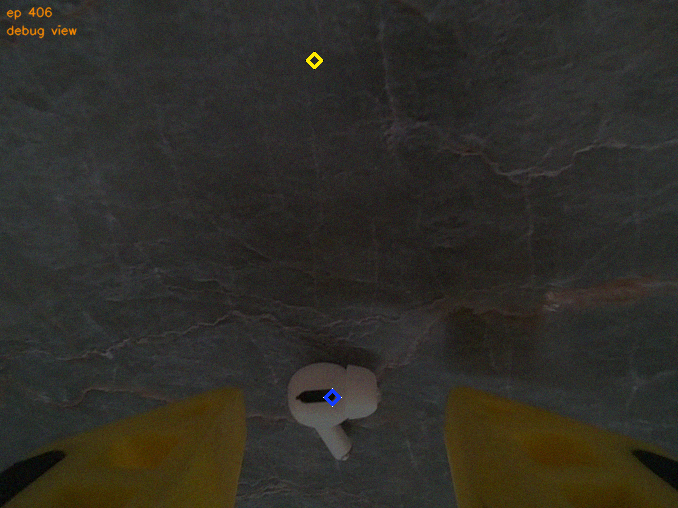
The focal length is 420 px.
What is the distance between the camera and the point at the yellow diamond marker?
78 millimetres.
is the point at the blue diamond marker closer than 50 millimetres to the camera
No.
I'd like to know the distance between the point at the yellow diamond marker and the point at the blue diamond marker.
74 millimetres.
